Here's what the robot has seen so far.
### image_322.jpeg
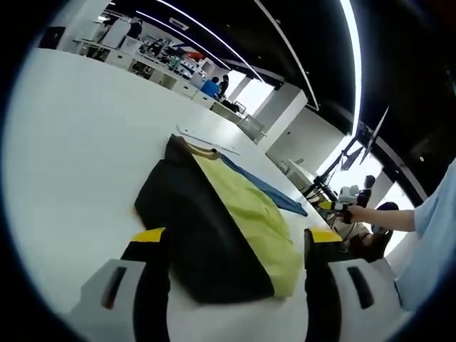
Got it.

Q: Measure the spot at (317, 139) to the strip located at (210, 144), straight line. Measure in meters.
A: 4.95 m
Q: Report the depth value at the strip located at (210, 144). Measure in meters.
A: 0.50 m
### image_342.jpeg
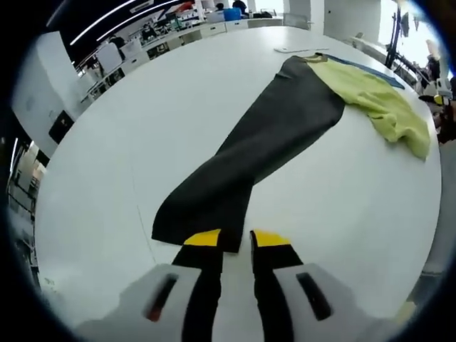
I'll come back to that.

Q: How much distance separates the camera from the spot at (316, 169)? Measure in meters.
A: 0.14 m
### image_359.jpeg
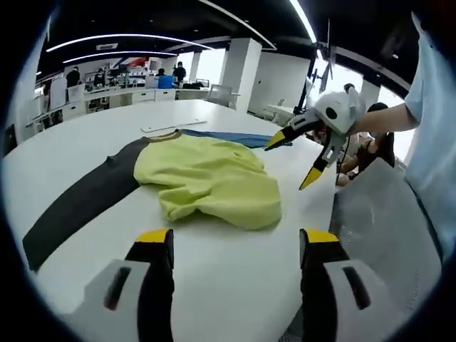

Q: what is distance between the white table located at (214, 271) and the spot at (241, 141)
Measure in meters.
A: 0.42 m
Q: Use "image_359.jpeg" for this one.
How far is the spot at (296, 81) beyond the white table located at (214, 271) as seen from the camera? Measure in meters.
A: 3.85 m
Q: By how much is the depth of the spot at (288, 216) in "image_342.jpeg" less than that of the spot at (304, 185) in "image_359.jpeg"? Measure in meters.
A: 0.12 m
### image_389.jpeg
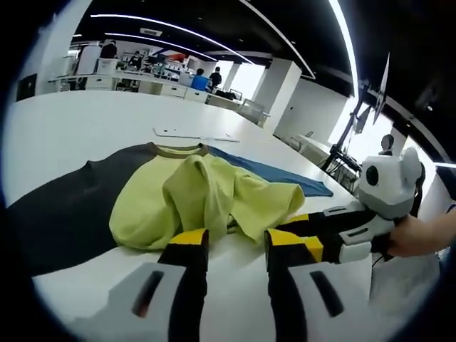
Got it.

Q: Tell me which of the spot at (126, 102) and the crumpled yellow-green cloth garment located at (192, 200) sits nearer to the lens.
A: the crumpled yellow-green cloth garment located at (192, 200)
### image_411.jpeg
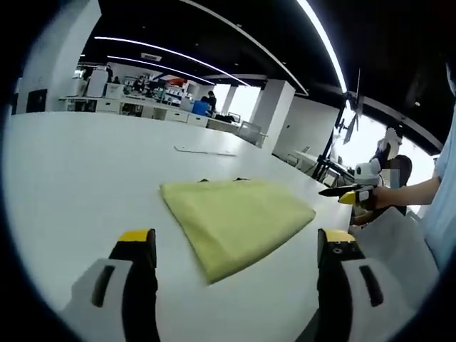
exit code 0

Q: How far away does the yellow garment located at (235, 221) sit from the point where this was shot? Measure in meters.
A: 0.26 m
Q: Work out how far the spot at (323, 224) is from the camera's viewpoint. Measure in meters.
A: 0.35 m
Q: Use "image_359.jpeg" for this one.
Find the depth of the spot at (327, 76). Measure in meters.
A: 1.21 m
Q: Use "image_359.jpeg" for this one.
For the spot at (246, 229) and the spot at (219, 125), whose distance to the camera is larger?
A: the spot at (219, 125)
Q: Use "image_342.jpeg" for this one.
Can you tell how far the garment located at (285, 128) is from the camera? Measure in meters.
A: 0.17 m
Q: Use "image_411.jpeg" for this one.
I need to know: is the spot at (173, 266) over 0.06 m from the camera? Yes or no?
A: yes
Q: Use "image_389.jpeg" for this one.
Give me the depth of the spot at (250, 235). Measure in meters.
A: 0.16 m
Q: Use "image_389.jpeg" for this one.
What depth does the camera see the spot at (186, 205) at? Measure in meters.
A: 0.12 m
